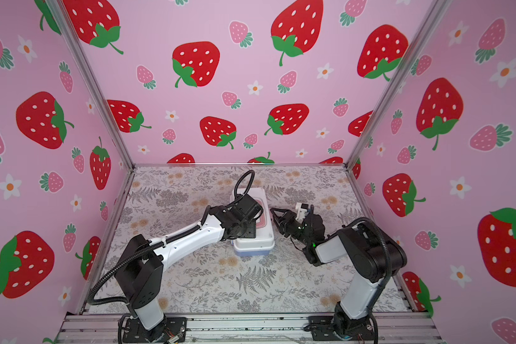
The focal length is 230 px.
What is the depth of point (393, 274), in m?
0.52
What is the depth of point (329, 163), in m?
1.28
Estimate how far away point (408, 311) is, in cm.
81.3
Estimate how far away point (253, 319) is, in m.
0.79
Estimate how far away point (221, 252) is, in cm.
93.4
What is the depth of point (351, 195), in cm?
112.0
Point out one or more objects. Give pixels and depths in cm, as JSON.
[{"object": "aluminium base rail frame", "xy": [394, 327], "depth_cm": 77.4}]
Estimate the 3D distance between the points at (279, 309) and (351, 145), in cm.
87.3
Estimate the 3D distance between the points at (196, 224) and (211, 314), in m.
0.43
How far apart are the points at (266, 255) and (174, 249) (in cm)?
52.8
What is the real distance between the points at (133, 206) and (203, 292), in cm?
51.6
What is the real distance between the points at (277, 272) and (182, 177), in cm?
64.7
